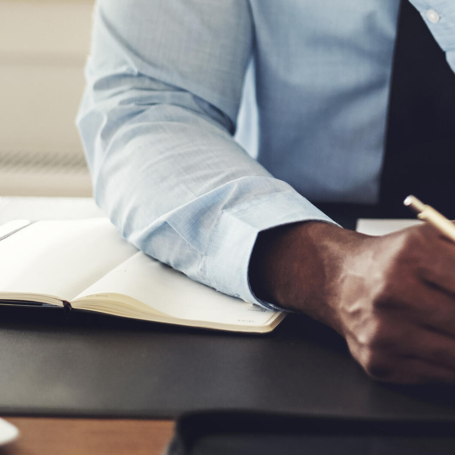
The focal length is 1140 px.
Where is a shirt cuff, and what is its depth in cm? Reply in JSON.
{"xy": [239, 229], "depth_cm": 59.1}
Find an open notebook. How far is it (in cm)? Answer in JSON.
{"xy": [78, 276], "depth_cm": 59.5}
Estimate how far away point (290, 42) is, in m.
0.797
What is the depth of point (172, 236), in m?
0.625
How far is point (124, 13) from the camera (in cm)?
74.1
